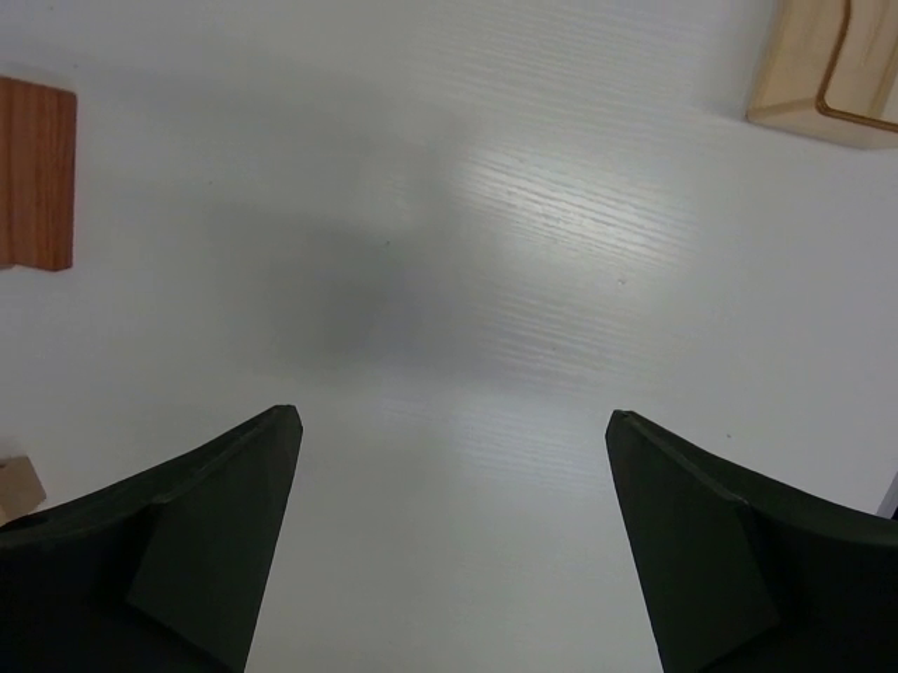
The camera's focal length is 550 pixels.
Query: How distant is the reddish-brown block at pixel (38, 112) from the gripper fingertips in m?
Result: The gap is 0.261 meters.
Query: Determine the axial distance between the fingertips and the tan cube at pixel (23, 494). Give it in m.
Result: About 0.062 meters along the axis.
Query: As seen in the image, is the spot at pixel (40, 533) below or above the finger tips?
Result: In the image, the spot at pixel (40, 533) is below the finger tips.
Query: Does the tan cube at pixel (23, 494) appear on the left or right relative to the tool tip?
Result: For the tan cube at pixel (23, 494), it's left.
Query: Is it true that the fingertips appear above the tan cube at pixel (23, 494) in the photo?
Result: Yes.
